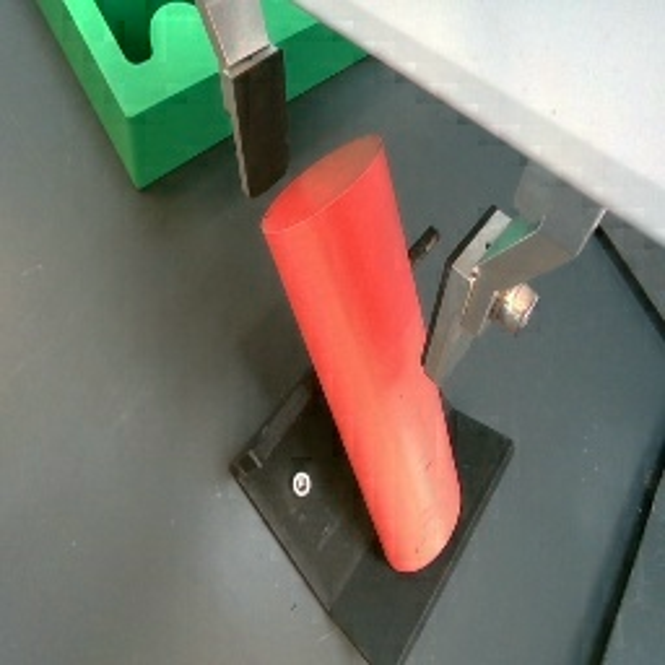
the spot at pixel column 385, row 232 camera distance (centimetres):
14
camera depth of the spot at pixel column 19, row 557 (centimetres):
18
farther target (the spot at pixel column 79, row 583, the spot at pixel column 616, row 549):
spot at pixel column 616, row 549
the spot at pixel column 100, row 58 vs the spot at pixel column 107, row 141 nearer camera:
spot at pixel column 100, row 58
